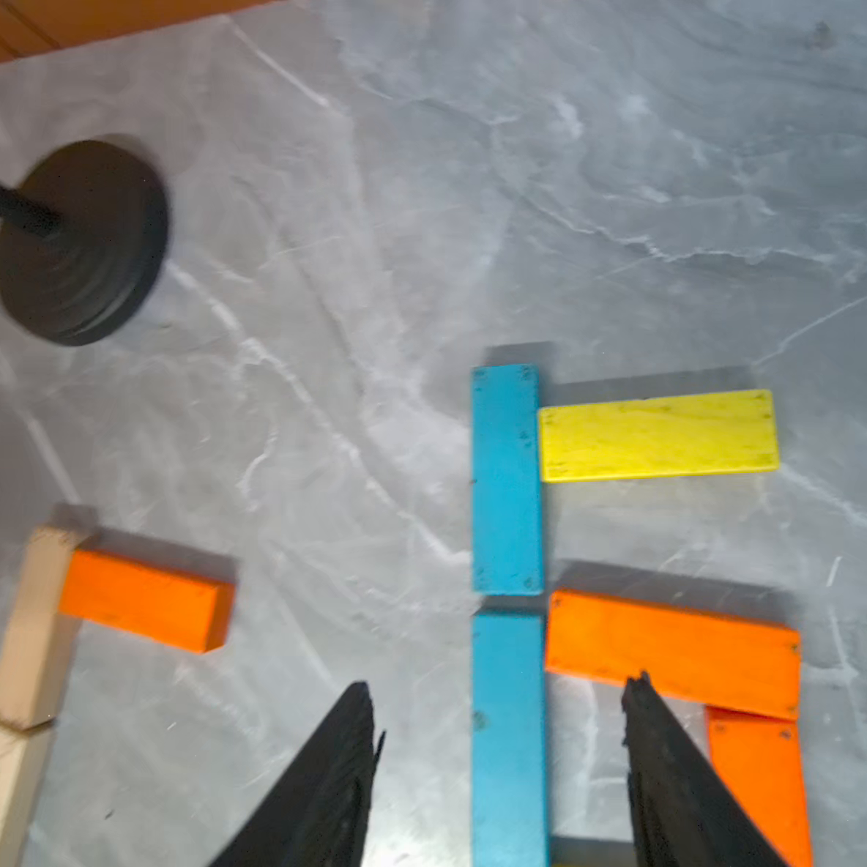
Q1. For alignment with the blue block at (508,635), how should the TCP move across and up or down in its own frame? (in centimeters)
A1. 0.2 cm to the right, 7.0 cm down

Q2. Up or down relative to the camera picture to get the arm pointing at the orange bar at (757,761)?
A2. down

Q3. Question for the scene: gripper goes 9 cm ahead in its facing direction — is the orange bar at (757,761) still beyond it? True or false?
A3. false

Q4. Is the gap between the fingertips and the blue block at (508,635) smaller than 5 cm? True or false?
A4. false

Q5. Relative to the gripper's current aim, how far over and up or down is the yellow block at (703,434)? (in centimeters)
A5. 7.8 cm to the right, 0.0 cm up

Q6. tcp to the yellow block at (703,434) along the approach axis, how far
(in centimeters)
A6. 11.0 cm

